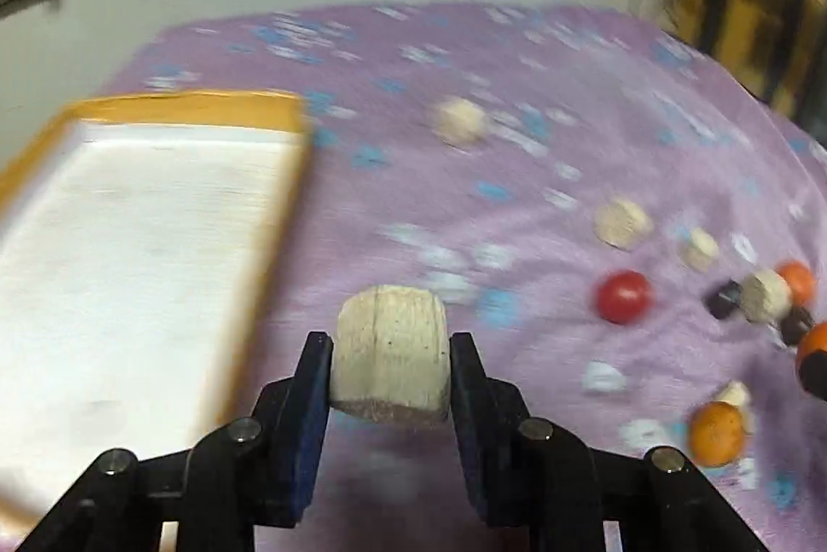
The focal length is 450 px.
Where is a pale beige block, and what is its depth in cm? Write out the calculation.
Pixel: (392, 346)
Endpoints: (334, 351), (449, 358)
Size in pixels = sqrt((449 - 334)**2 + (358 - 351)**2) = 115 px
Physical size ~ 2.8 cm
Distance from the camera = focal length * physical size / size in pixels = 450 * 2.8 / 115 = 11.0 cm
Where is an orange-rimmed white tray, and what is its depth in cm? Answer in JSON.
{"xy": [82, 316], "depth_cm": 20.5}
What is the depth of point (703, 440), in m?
0.145
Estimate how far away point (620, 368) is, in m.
0.193
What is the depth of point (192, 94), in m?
0.317
